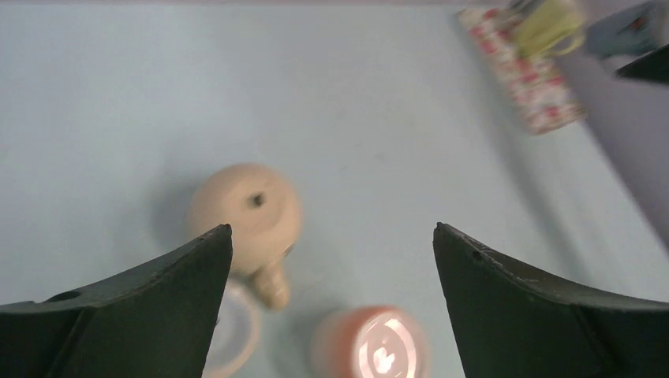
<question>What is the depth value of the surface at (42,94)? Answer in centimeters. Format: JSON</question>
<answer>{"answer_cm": 32.5}</answer>
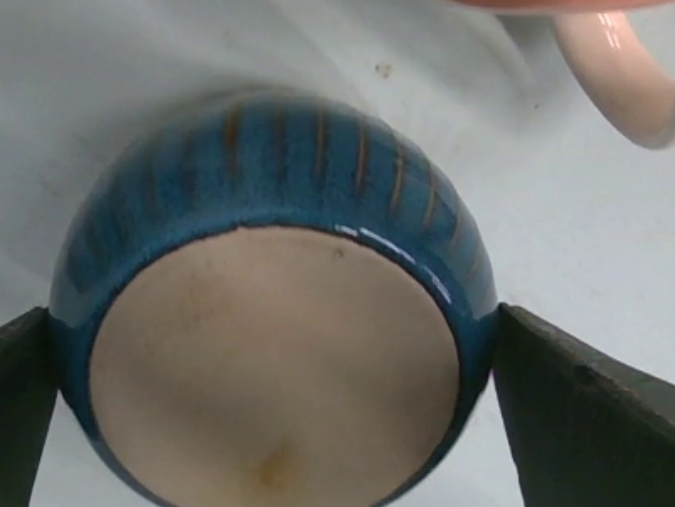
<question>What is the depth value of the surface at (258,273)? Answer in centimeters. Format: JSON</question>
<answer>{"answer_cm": 11.3}</answer>
